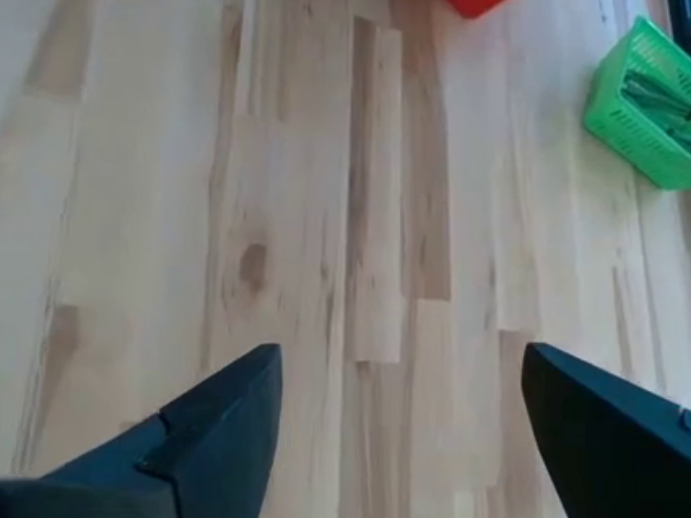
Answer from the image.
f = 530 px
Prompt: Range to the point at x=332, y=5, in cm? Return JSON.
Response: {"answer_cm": 42.9}

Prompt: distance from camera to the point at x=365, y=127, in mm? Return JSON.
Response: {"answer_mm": 414}

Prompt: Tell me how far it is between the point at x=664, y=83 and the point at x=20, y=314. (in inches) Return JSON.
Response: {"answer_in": 23.5}

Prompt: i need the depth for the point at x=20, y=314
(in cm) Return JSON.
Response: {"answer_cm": 29.5}

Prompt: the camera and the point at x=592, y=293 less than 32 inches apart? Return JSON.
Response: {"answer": true}

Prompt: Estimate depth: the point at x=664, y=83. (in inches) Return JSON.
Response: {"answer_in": 20.8}

